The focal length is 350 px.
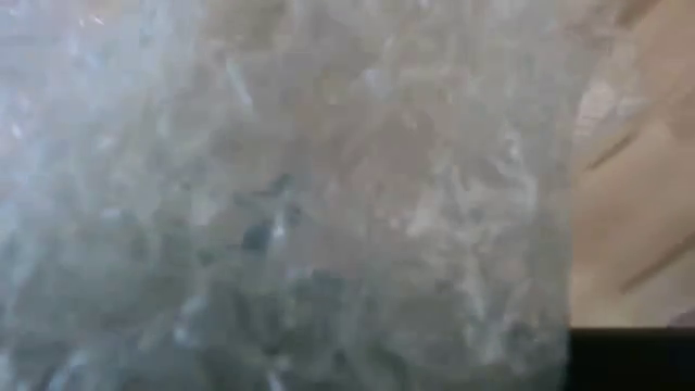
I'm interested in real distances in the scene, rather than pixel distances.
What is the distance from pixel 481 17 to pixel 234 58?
87 millimetres

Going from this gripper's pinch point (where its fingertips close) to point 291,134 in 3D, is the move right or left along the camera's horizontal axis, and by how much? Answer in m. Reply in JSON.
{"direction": "left", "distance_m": 0.033}

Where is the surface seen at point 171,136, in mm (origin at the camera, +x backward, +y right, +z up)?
(-128, -65, 22)

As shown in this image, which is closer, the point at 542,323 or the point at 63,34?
the point at 63,34

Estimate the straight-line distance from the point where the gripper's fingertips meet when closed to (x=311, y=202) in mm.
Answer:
46

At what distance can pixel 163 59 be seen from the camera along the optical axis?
0.115 m

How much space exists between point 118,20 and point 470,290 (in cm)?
17.8

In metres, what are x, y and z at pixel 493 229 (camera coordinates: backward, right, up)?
(-0.162, 0.067, -0.015)

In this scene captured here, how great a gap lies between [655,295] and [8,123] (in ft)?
1.016

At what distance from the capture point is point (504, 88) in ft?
0.446

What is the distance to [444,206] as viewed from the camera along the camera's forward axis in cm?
15.3

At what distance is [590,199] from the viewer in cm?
16.3

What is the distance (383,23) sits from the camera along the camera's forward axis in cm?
12.1

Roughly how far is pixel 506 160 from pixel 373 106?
0.063 meters

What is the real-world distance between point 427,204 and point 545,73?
69 mm

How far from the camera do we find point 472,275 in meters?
0.169

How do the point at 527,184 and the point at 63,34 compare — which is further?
the point at 527,184

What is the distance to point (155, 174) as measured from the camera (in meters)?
0.132

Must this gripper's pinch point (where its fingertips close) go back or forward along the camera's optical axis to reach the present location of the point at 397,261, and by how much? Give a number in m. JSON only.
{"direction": "back", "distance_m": 0.023}

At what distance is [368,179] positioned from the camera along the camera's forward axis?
0.474 ft

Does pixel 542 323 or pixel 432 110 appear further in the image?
pixel 542 323

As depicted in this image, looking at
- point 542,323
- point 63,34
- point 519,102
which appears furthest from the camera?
point 542,323

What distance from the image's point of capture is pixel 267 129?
13.2 centimetres

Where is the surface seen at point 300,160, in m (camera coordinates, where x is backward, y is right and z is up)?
(-0.138, -0.019, 0.014)

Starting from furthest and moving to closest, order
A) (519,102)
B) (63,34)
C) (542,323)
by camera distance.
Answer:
1. (542,323)
2. (519,102)
3. (63,34)

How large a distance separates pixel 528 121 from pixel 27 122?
0.182 m

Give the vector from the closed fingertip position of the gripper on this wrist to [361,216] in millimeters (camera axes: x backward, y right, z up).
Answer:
(-39, -6, 10)
